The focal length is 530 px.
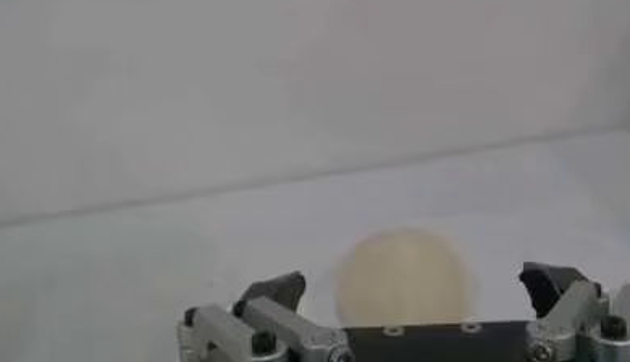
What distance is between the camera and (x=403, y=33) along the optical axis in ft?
1.623

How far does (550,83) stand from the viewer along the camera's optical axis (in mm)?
521

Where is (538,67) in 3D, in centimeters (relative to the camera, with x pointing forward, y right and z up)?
(51.2, 22.8, 11.6)

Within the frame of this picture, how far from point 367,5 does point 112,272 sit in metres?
0.317

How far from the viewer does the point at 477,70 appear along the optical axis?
51.3 cm

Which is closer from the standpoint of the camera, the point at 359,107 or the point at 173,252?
the point at 173,252

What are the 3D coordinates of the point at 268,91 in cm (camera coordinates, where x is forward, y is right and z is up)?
(52.1, -4.3, 8.7)

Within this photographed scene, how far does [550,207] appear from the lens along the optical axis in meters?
0.430

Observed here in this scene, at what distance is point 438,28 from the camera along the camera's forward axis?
19.42 inches

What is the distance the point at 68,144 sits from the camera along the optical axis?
545 millimetres

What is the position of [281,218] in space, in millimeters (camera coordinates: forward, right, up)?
(492, -28, -34)

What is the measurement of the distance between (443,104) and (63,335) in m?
0.379

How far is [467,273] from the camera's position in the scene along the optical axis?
375 millimetres

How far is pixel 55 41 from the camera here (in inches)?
19.56

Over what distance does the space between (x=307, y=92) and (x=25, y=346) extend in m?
0.303

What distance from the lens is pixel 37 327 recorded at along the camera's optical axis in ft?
1.358

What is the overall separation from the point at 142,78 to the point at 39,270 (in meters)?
0.188

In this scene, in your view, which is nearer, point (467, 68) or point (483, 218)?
point (483, 218)

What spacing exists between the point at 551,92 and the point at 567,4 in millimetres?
91

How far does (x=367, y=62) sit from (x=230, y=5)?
135 millimetres

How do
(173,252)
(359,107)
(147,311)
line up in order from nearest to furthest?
1. (147,311)
2. (173,252)
3. (359,107)

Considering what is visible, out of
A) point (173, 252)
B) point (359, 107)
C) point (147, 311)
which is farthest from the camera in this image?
point (359, 107)
